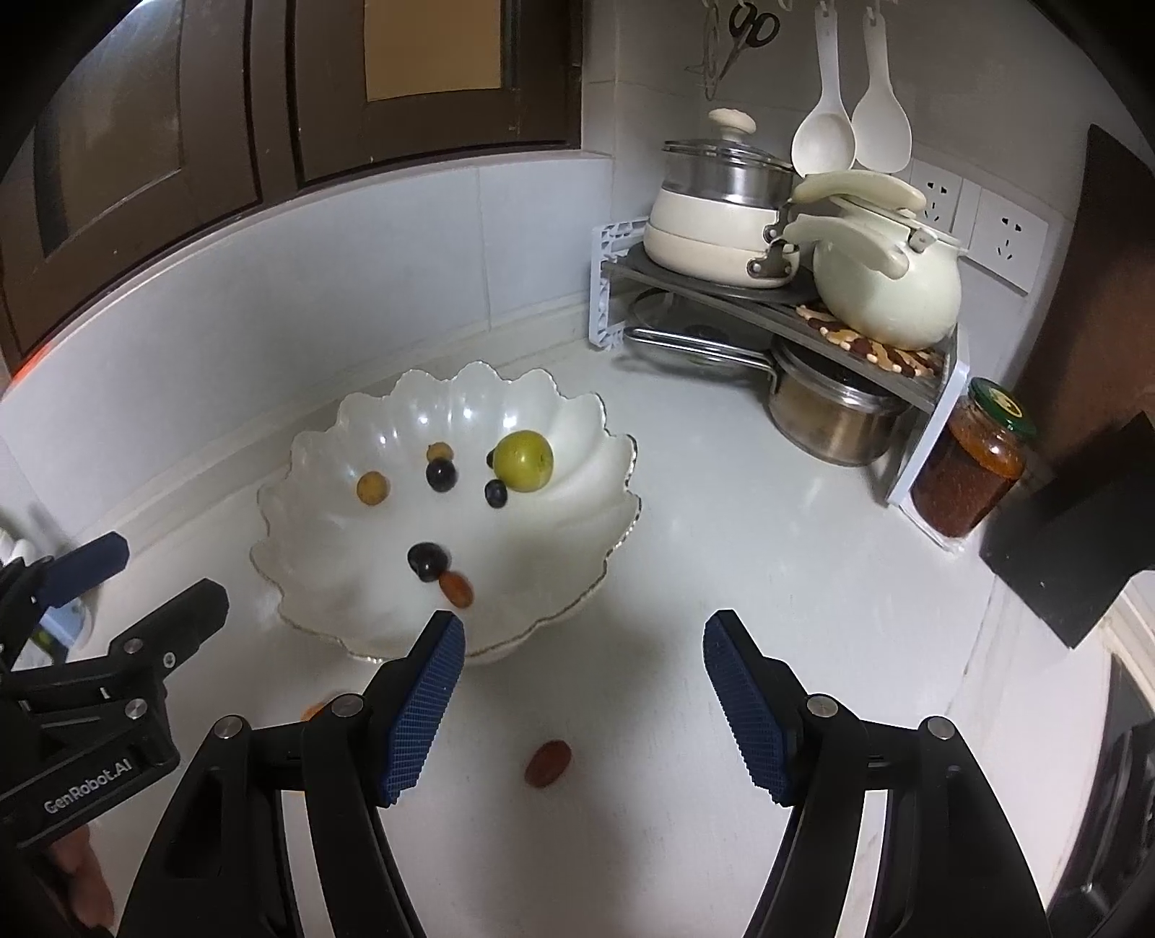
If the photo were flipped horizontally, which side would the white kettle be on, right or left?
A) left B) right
A)
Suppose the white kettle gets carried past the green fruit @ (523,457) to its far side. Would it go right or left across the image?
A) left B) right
A)
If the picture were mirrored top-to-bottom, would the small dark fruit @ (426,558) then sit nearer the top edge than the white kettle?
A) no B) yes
B)
